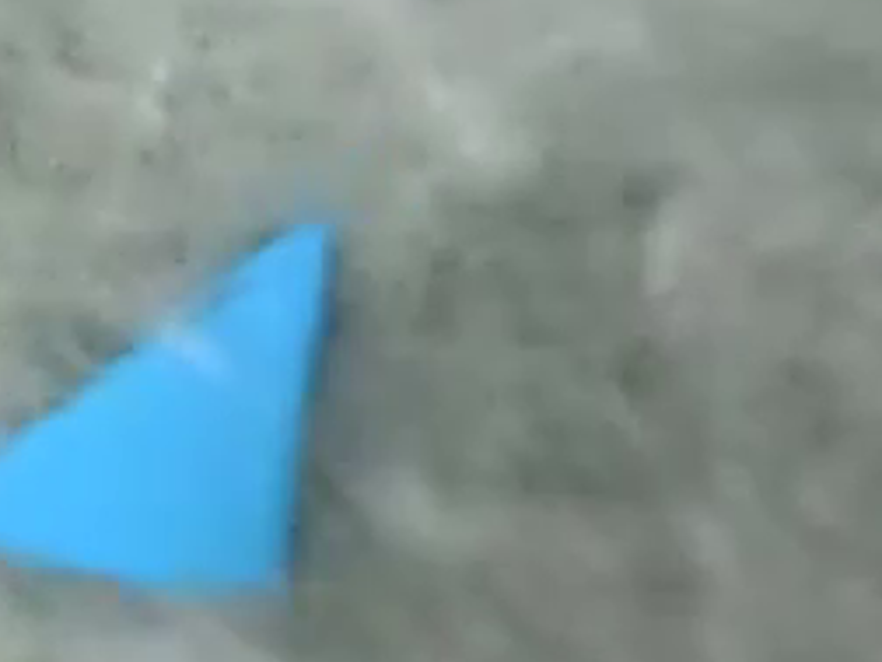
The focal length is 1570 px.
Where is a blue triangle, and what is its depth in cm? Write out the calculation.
Location: (155, 481)
Edge pixels: (103, 371), (261, 590)
Size in the image = √((261 − 103)² + (590 − 371)²) = 270 px
Actual size ≈ 2.5 cm
Distance = focal length × actual size / size in the image = 1570 × 2.5 / 270 = 14.5 cm
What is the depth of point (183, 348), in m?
0.14
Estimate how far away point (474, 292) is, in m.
0.14
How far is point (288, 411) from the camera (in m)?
0.14
